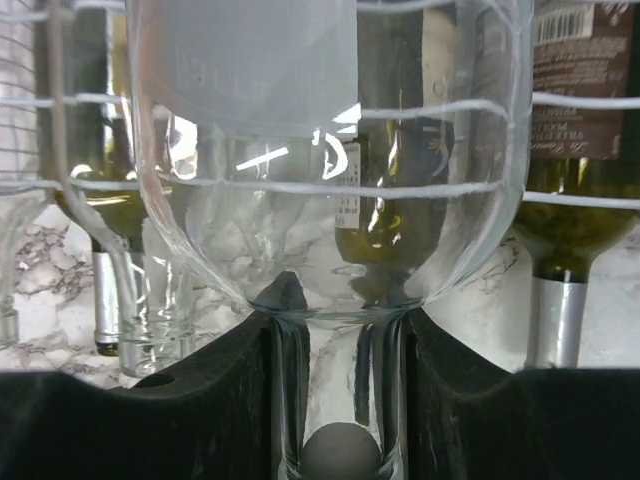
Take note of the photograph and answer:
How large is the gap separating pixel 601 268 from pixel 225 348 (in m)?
0.26

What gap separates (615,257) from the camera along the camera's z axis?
0.847 ft

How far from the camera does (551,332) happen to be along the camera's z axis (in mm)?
225

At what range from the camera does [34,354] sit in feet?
1.23

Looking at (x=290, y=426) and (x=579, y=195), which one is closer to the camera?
(x=290, y=426)

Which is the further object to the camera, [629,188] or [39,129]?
[39,129]

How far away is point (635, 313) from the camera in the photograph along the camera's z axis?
0.26 m

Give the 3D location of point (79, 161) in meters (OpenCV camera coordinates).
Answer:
(-0.109, -0.036, 0.207)

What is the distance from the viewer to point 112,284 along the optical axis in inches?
11.28

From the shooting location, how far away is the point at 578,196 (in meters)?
0.20

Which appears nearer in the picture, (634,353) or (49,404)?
(49,404)

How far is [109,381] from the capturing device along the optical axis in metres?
0.36

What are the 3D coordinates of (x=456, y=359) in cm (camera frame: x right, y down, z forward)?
(2.7, 2.4, 8.4)

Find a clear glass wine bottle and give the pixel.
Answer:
(336, 150)

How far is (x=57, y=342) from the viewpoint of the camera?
36.9 centimetres

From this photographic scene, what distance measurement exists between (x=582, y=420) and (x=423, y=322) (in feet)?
0.26

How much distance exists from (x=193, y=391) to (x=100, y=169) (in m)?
0.17

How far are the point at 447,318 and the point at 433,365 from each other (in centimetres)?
22.1
